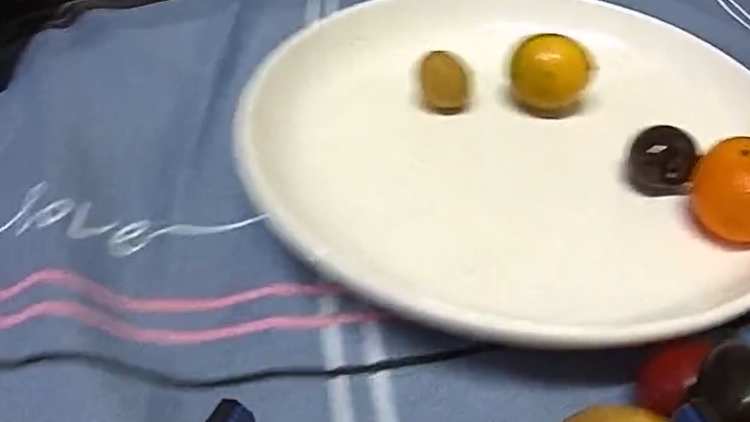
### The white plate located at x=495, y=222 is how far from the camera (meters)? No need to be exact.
0.23 m

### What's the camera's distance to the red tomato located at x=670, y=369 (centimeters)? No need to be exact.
16 cm

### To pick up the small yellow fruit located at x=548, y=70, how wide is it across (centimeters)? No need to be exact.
4 cm

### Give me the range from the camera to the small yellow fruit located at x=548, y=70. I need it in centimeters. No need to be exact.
26 cm

